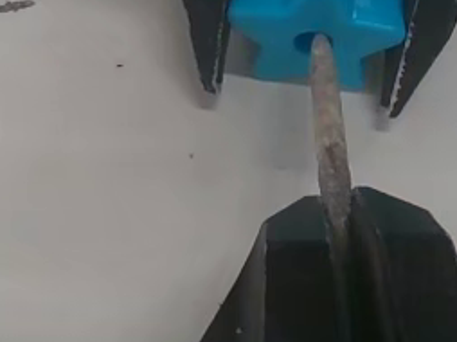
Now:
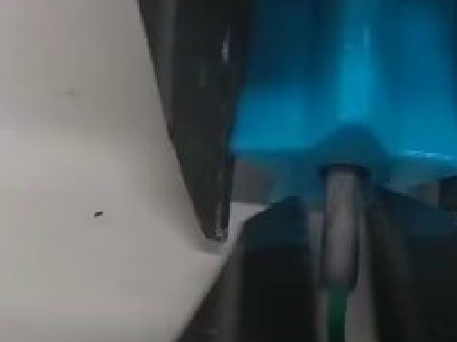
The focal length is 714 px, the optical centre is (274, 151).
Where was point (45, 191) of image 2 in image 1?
[78, 47]
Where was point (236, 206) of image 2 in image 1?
[228, 71]
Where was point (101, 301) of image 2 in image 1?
[118, 125]
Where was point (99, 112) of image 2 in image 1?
out of view
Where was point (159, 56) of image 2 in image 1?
out of view
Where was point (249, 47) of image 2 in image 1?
out of view
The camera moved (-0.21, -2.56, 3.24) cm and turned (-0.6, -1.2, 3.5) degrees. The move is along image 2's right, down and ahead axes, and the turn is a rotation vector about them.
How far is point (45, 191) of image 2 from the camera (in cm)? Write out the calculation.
Match in image 1: (78, 47)
Lens distortion: small
Without the rotation = (78, 47) rotated by (0.6, 1.2, -3.5) degrees = (88, 52)
Parallax in y = 52 − 191 = -139 px
Pixels from centre = 52 − 151 = -99 px
Depth = (focal length × move down − pixels from centre × move ahead) / parallax = (714 × (-2.56) − (-99) × 3.24) / (-139) = (-1827.84 − (-320.76)) / (-139) = -1507.08 / (-139) = 10.8 cm
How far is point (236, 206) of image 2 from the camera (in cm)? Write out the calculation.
Match in image 1: (228, 71)
Lens distortion: small
Without the rotation = (228, 71) rotated by (0.6, 1.2, -3.5) degrees = (238, 66)
Parallax in y = 66 − 206 = -140 px
Pixels from centre = 66 − 151 = -85 px
Depth = (focal length × move down − pixels from centre × move ahead) / parallax = (714 × (-2.56) − (-85) × 3.24) / (-140) = (-1827.84 − (-275.4)) / (-140) = -1552.44 / (-140) = 11.1 cm
